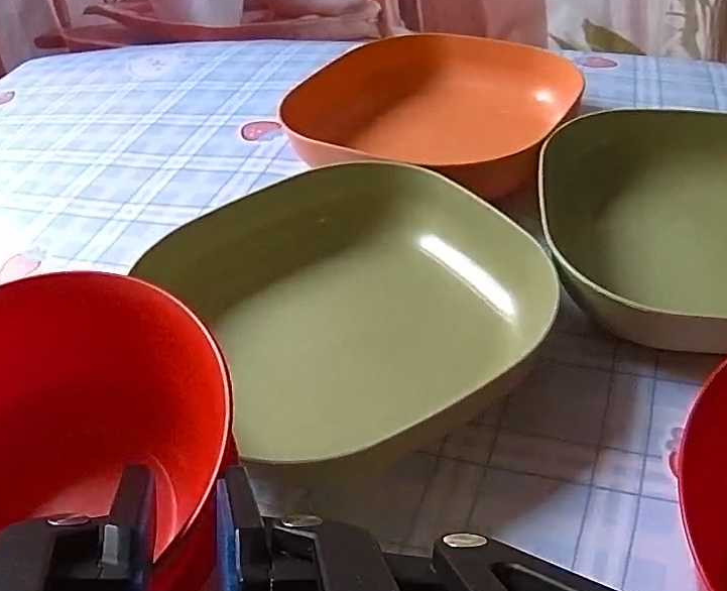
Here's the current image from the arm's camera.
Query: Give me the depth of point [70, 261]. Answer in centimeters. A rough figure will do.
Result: About 36 cm from the camera.
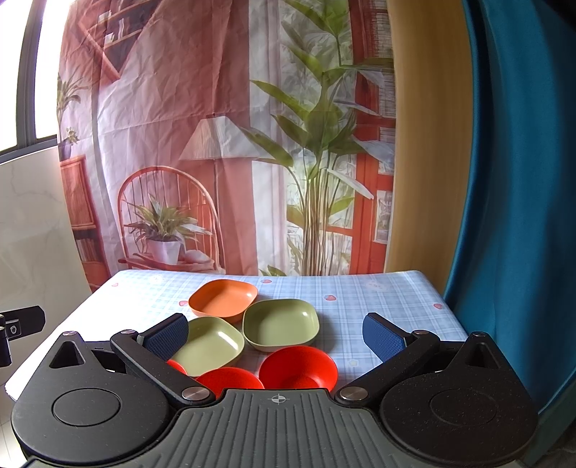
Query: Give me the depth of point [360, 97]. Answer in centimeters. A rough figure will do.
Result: About 60 cm from the camera.
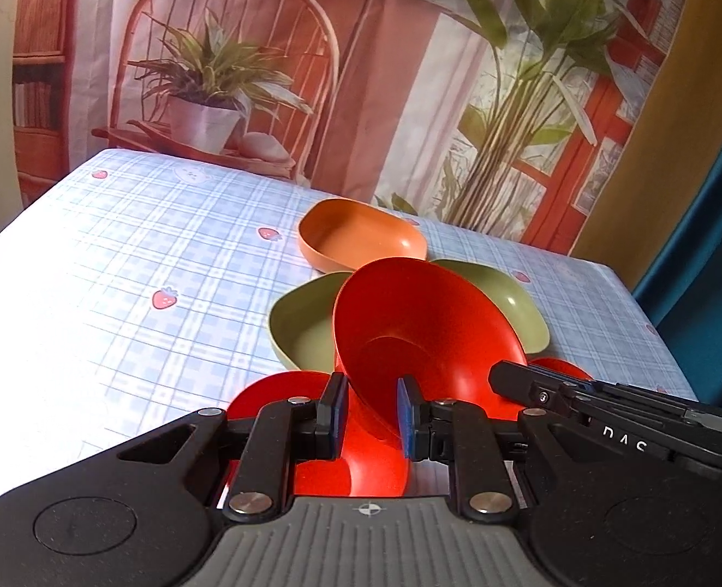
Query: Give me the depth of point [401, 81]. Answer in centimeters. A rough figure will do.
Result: About 52 cm from the camera.
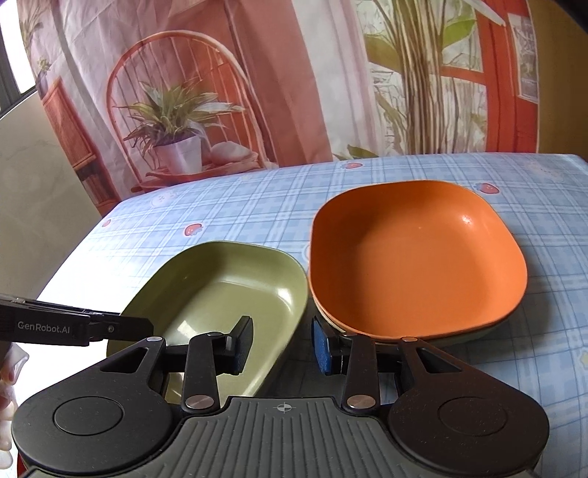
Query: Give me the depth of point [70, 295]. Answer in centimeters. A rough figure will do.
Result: About 31 cm from the camera.
